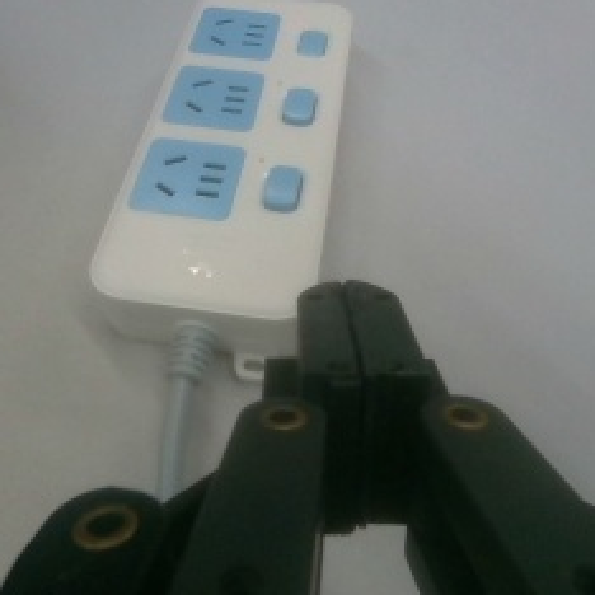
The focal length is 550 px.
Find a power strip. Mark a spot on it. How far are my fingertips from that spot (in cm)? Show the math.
Where the fingertips would meet: at (337, 321), depth ≈ 11.2 cm
Power strip: at (219, 176), depth ≈ 19.2 cm
Ahead = object depth - fingertip depth = 19.2 - 11.2 = 8.0 cm
Right of the fingertips ≈ -3.4 cm
Down from the fingertips ≈ -4.6 cm
Total distance = √(ahead² + right² + down²) = √(8.0² + (-3.4)² + (-4.6)²) = 9.8 cm
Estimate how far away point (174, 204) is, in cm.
18.4
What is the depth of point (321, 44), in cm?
23.4
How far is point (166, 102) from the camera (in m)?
0.210
